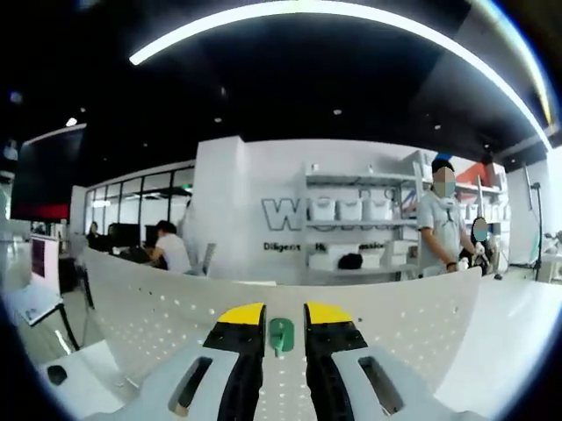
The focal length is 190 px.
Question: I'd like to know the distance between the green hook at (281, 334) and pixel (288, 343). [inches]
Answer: 0.5 in.

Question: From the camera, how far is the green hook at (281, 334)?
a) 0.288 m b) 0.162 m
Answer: b

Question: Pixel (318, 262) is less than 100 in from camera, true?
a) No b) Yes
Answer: b

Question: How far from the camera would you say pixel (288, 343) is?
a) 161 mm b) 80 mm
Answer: a

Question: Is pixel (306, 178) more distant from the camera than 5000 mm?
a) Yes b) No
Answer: b

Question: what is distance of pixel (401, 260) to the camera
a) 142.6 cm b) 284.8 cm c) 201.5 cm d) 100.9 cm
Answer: c

